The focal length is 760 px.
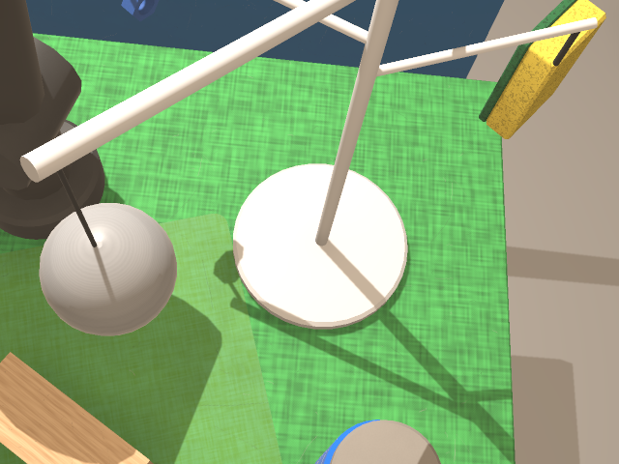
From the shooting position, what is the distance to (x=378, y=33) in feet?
1.22

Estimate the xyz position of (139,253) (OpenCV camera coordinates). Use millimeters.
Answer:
(-68, 9, 301)

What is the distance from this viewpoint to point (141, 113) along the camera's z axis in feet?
0.80

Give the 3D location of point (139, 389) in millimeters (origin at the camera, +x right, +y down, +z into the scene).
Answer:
(-132, 122, 587)

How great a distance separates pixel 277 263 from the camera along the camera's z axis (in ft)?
2.04

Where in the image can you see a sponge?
(537, 70)

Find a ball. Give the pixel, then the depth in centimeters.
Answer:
(108, 270), 29.5 centimeters

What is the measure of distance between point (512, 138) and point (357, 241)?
95.9 centimetres

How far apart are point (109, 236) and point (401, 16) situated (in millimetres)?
589

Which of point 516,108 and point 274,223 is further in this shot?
point 274,223

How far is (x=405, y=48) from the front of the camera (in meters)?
0.86

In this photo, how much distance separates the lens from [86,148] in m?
0.23

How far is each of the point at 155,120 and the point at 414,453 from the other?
0.38 meters

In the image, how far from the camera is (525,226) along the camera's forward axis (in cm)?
143.0

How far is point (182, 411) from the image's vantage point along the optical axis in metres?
0.58

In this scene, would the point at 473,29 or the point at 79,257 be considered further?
the point at 473,29

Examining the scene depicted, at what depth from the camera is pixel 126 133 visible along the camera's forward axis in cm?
67.2

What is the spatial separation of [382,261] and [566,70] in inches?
8.65

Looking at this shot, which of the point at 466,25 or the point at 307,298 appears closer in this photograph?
the point at 307,298
